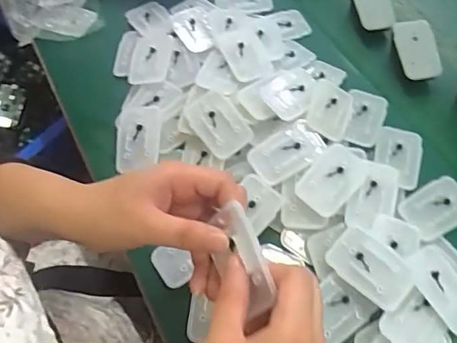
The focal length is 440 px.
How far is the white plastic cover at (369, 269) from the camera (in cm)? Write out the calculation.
Opposite edges: (336, 240), (406, 296)
Real size ≈ 7.4 cm
Size in the image = √((406 - 336)² + (296 - 240)²) = 90 px
Depth = focal length · real size / size in the image = 440 · 7.4 / 90 = 36.2 cm
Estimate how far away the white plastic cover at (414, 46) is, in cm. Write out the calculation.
Opposite edges: (408, 21), (424, 80)
Real size ≈ 6.9 cm
Size in the image = √((424 - 408)² + (80 - 21)²) = 61 px
Depth = focal length · real size / size in the image = 440 · 6.9 / 61 = 49.8 cm
